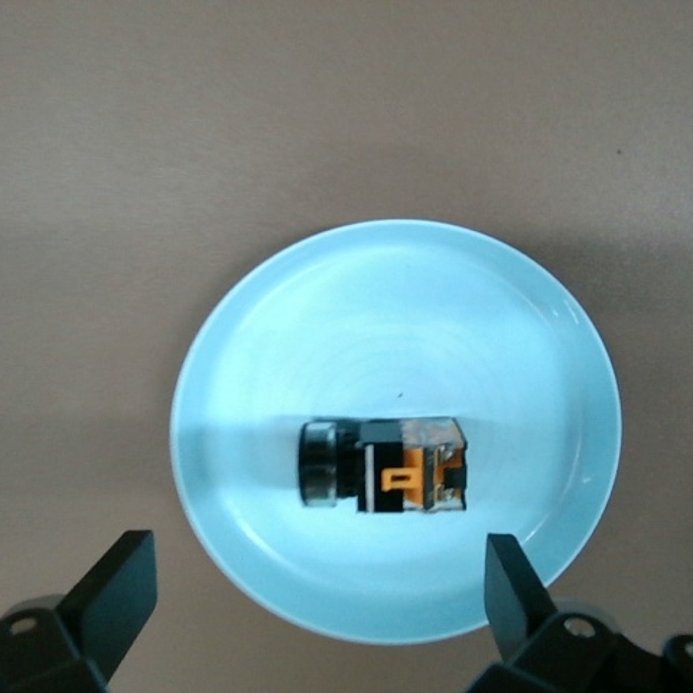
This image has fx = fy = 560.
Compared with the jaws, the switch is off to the right.
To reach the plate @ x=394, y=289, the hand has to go right.
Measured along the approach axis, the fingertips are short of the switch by 5.4 centimetres.
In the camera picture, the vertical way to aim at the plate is up.
